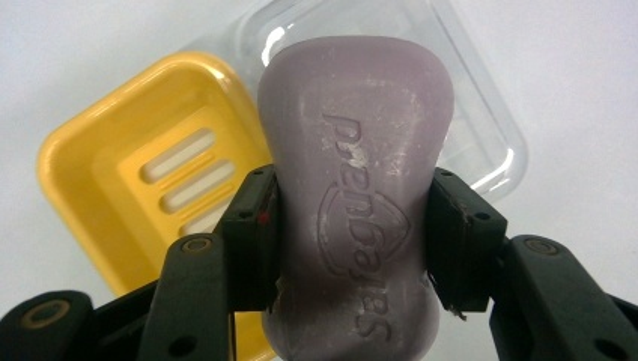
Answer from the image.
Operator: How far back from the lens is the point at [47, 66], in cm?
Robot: 16.1 cm
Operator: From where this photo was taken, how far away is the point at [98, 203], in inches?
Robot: 5.7 in
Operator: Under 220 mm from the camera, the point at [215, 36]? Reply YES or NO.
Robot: YES
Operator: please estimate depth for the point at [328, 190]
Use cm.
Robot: 6.8 cm
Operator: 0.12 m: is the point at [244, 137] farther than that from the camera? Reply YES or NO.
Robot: YES
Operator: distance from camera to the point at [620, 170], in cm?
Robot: 16.2 cm
